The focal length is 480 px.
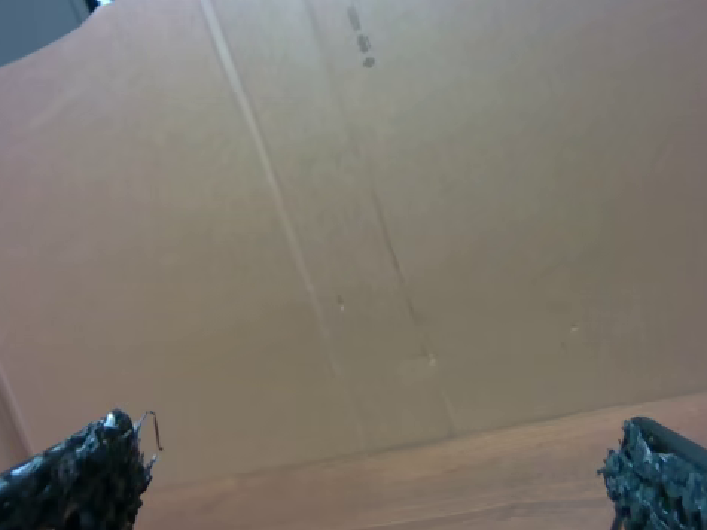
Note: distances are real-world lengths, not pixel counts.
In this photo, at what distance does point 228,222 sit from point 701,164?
2.009 feet

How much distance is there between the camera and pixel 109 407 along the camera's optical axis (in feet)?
2.89

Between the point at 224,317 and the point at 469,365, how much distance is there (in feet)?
1.24

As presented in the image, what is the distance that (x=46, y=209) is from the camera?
83.3cm

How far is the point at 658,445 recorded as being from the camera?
3.09 inches

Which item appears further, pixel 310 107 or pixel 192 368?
pixel 192 368

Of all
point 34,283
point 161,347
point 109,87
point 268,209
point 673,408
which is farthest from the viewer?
point 34,283

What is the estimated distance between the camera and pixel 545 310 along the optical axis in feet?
1.96

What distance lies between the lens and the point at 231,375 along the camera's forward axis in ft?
2.55

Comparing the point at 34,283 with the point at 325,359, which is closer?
the point at 325,359

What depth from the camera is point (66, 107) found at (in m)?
0.78

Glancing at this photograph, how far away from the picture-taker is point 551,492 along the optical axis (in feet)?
1.62

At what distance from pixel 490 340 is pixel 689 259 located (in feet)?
0.83

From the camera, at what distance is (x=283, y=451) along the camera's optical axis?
774 millimetres

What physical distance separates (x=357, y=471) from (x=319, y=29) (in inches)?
23.63

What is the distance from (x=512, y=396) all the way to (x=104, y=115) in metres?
0.73

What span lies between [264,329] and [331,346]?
0.357 ft

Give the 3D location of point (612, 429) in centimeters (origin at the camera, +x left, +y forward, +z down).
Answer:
(-30.9, 55.3, 19.6)

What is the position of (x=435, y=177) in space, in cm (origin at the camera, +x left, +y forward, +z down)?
(-10.6, 61.1, -11.1)

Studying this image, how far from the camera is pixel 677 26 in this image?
0.49 meters

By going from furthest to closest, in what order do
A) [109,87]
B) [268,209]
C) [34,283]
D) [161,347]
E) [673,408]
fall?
[34,283]
[161,347]
[109,87]
[268,209]
[673,408]

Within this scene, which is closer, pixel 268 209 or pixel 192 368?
pixel 268 209

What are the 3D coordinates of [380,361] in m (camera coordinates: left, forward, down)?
(-0.040, 0.688, 0.137)
